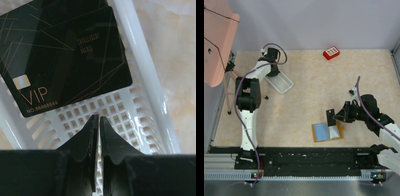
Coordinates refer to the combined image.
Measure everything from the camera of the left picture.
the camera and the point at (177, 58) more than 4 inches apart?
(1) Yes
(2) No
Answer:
1
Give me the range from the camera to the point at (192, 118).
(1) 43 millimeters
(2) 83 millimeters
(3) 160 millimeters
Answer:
3
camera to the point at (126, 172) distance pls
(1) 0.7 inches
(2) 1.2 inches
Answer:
2
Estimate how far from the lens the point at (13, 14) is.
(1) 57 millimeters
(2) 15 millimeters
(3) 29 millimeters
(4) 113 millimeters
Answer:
4
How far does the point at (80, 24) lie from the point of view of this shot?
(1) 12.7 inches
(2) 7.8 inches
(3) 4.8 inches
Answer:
3
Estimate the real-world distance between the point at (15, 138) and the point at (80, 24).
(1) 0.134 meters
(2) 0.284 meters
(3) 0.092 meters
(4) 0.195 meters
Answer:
3
